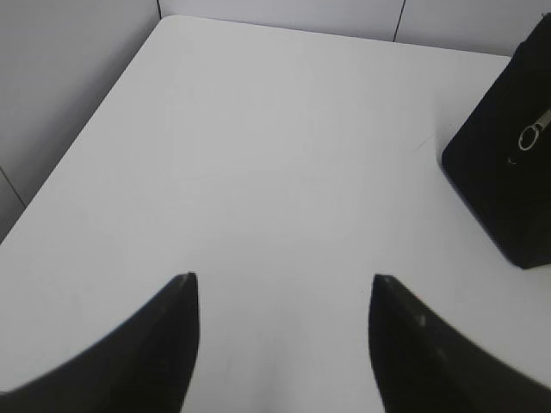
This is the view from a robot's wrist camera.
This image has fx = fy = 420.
sideways alignment to the bag near (496,161) - 21.0 cm right
the bag near (496,161) forward distance from tips along the tool axis - 29.8 cm
